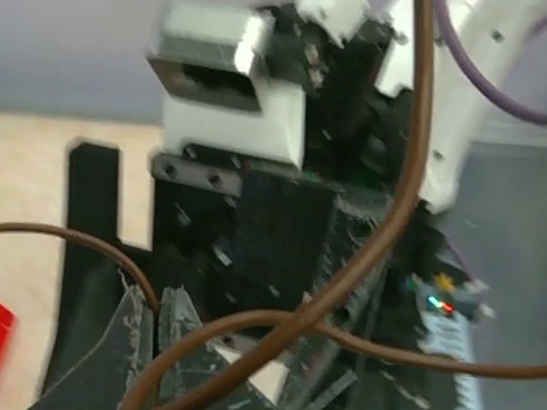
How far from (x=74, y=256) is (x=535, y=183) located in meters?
0.711

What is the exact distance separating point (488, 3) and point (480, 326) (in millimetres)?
369

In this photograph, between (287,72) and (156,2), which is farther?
(156,2)

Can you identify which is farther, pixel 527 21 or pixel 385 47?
pixel 527 21

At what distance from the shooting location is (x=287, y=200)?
0.871ft

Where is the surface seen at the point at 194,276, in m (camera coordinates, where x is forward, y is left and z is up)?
(0.289, 0.035, -0.031)

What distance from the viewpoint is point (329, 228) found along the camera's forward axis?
26.4 cm

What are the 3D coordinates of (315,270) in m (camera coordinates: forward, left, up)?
(0.271, -0.015, -0.026)

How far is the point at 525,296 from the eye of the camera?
74.1 centimetres

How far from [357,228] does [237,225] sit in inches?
1.91

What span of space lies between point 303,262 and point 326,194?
0.031m

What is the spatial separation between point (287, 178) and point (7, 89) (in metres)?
0.758

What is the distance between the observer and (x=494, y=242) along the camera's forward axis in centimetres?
79.1

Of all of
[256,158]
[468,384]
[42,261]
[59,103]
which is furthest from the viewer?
[59,103]

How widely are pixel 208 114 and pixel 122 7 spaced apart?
63.4cm

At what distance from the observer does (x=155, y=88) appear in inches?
36.36

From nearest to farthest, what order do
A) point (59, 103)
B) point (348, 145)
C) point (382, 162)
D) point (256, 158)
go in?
1. point (256, 158)
2. point (348, 145)
3. point (382, 162)
4. point (59, 103)

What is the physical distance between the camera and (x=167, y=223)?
293 millimetres

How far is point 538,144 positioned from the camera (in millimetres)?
917

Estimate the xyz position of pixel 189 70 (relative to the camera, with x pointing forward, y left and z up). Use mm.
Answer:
(241, 31, 48)

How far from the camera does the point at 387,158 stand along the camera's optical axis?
36.6 cm

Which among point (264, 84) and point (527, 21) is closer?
point (264, 84)

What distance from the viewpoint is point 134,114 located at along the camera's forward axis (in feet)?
2.925
